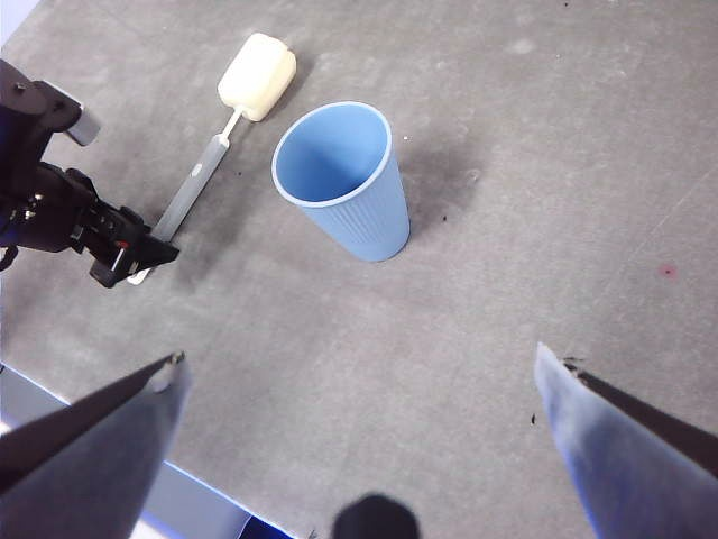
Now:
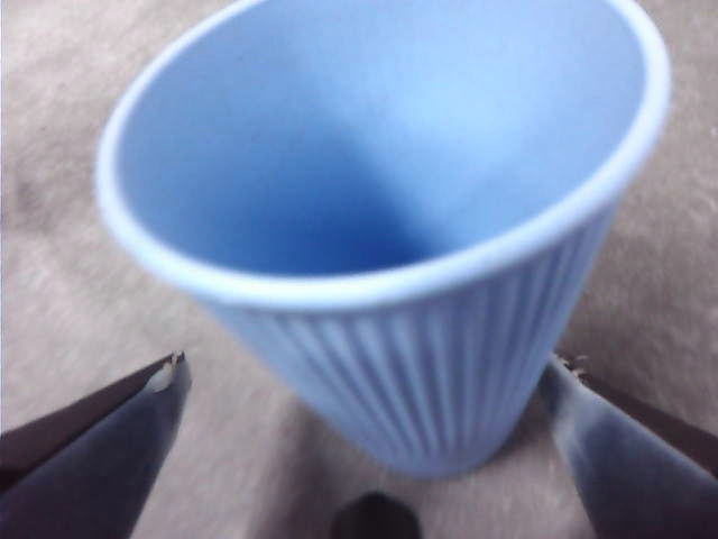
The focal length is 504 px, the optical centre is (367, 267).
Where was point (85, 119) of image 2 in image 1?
[163, 168]
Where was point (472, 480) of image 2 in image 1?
[396, 254]
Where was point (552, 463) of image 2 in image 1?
[420, 240]
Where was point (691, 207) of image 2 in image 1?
[458, 130]
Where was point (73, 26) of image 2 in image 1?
[110, 110]
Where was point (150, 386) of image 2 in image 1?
on the gripper
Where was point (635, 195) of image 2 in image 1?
[437, 131]
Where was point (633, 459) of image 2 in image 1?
on the gripper
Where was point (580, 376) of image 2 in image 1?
on the gripper
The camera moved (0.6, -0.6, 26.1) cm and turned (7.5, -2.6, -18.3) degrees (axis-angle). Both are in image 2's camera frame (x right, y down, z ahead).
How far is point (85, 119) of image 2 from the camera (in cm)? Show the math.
Same point in image 1: (163, 168)
Lens distortion: small
Without the rotation = (163, 168) rotated by (-7.5, 2.6, 18.3) degrees = (223, 182)
Disparity in x = 223 - 85 = 138 px
Pixels from centre = 223 - 367 = -144 px
Depth = (focal length * move right - pixels from centre * move ahead) / disparity = (504 * 0.6 - (-144) * 26.1) / 138 = (302.4 - (-3758.4)) / 138 = 4060.8 / 138 = 29.4 cm
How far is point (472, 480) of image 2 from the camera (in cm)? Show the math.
Same point in image 1: (396, 254)
Lens distortion: small
Without the rotation = (396, 254) rotated by (-7.5, 2.6, 18.3) degrees = (411, 333)
Disparity in y = 333 - 480 = -147 px
Pixels from centre = 333 - 267 = 66 px
Depth = (focal length * move down - pixels from centre * move ahead) / disparity = (504 * (-0.6) - 66 * 26.1) / (-147) = (-302.4 - 1722.6) / (-147) = -2025 / (-147) = 13.8 cm
